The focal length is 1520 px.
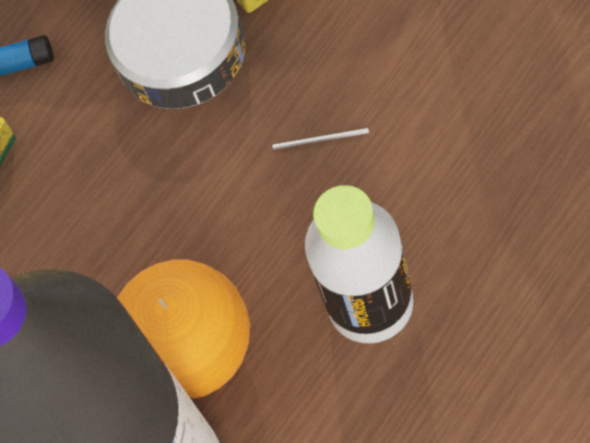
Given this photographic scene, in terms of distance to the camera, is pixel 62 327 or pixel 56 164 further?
pixel 56 164

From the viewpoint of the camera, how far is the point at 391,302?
0.83 m

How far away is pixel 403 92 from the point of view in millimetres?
940

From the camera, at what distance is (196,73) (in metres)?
0.93

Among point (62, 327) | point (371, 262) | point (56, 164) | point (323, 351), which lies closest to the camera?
point (62, 327)

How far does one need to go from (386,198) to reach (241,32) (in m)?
0.14

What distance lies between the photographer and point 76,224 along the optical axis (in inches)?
36.91

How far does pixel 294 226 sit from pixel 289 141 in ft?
0.19

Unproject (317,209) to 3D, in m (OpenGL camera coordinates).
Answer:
(0.012, 0.006, -0.776)

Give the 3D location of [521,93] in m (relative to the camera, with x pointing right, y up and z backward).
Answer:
(0.138, 0.078, -0.927)

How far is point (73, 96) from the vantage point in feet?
3.20

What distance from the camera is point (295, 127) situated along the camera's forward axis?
37.07 inches

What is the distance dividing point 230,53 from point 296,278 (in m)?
0.15

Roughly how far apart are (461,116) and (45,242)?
10.49 inches

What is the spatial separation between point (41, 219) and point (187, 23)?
0.496 ft

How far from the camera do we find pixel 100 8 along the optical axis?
3.282ft

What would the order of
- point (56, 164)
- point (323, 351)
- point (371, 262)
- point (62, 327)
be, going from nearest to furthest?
point (62, 327), point (371, 262), point (323, 351), point (56, 164)

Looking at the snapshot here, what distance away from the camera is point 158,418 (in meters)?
0.68

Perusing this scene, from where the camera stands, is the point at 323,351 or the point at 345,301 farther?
the point at 323,351

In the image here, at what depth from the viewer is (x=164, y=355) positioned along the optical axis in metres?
0.82

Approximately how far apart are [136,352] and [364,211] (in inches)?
6.87

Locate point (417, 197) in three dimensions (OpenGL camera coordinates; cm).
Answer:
(7.3, 1.4, -90.9)

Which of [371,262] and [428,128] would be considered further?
[428,128]
